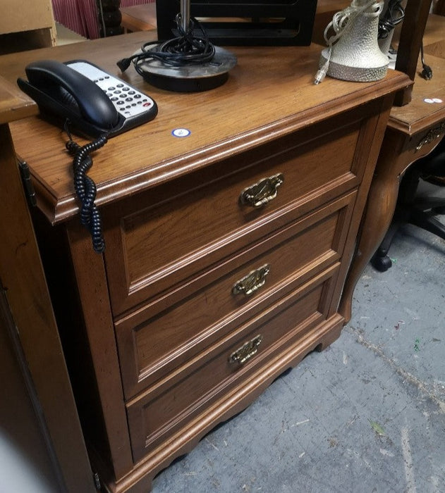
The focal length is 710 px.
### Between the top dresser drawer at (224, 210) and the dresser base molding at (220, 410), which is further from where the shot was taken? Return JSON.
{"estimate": "dresser base molding"}

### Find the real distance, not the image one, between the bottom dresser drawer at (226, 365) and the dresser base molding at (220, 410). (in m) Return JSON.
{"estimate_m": 0.11}

